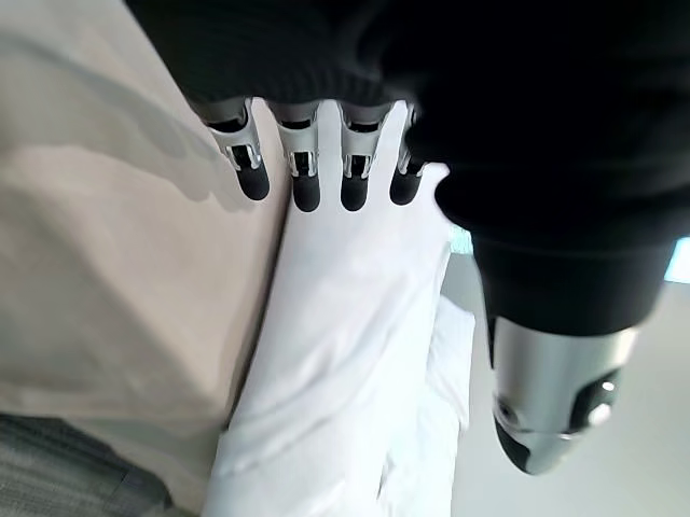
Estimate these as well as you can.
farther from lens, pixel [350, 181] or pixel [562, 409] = Pixel [350, 181].
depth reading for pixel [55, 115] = 5.5 in.
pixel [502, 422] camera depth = 3.7 in.
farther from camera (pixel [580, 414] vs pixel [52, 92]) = Pixel [52, 92].
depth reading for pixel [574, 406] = 3.1 in.
